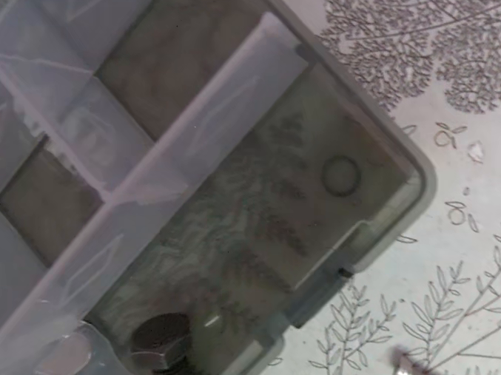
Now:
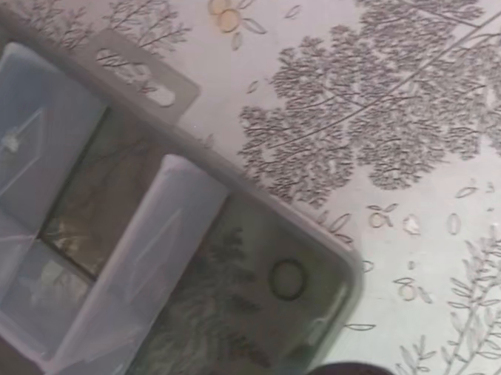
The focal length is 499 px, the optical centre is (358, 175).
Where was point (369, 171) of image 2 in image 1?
[446, 88]
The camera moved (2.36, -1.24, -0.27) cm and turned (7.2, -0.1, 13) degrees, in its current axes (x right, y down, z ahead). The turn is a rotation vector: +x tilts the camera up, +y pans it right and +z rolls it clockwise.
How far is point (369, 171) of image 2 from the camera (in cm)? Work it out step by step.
Same point in image 1: (446, 88)
Lens distortion: small
With the camera's turn undone = (446, 88) rotated by (-7.2, 0.1, -13) degrees = (431, 134)
Disparity in x = 431 − 369 = 62 px
Pixels from centre = 431 − 358 = 73 px
Depth = (focal length × move right − pixels from centre × move ahead) / disparity = (499 × 2.36 − 73 × (-0.27)) / 62 = (1177.64 − (-19.71)) / 62 = 1197.35 / 62 = 19.3 cm
